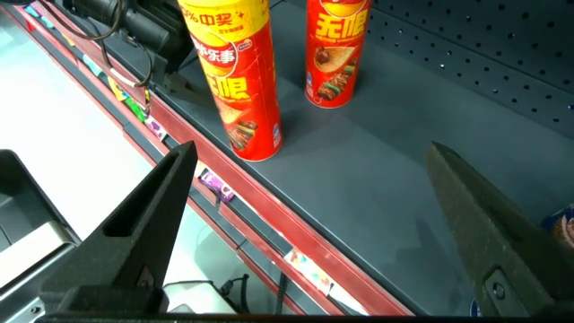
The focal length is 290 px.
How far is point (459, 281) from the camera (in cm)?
28.3
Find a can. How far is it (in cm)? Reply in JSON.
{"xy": [337, 17], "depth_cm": 28.0}
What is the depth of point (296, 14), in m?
0.514
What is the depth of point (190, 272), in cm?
119.0
